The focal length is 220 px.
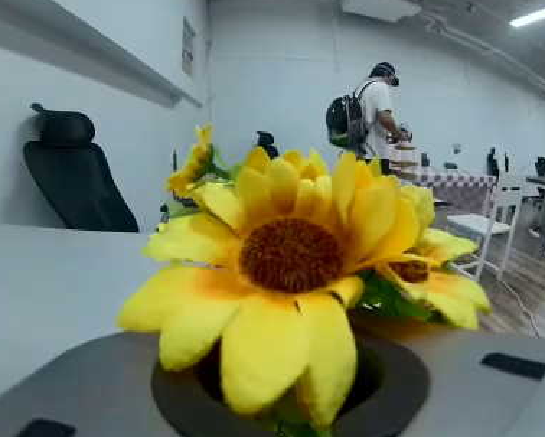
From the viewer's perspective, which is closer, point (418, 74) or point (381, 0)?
point (381, 0)

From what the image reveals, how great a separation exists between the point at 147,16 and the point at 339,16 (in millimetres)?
2497

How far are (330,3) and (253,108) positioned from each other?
1844 millimetres

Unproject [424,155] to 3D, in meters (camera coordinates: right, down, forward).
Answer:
(1.790, -0.716, 2.149)

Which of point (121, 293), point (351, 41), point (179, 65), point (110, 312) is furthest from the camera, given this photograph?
point (351, 41)

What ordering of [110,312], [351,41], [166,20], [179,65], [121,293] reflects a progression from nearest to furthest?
1. [110,312]
2. [121,293]
3. [166,20]
4. [179,65]
5. [351,41]

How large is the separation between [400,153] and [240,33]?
240.4 centimetres

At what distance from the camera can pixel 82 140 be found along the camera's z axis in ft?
2.363

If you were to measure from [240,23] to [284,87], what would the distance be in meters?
1.029

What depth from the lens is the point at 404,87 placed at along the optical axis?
2438mm

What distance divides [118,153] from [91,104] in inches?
13.46

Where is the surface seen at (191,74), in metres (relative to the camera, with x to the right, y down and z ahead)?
(-0.842, -1.433, 1.845)

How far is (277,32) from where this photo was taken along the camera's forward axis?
2155 millimetres

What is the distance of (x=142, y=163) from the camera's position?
1.384 m

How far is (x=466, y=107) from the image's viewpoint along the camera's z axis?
2.539 m

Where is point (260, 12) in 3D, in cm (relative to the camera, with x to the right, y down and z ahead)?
(-18.8, -258.7, 204.3)

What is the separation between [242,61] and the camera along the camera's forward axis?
7.445 feet

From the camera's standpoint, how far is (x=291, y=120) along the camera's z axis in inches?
100.23

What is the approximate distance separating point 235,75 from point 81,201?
2399 millimetres

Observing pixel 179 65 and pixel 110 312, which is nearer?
pixel 110 312

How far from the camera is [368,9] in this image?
185.3cm

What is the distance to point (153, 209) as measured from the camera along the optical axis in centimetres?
158.1

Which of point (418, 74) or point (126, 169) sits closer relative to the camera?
point (126, 169)
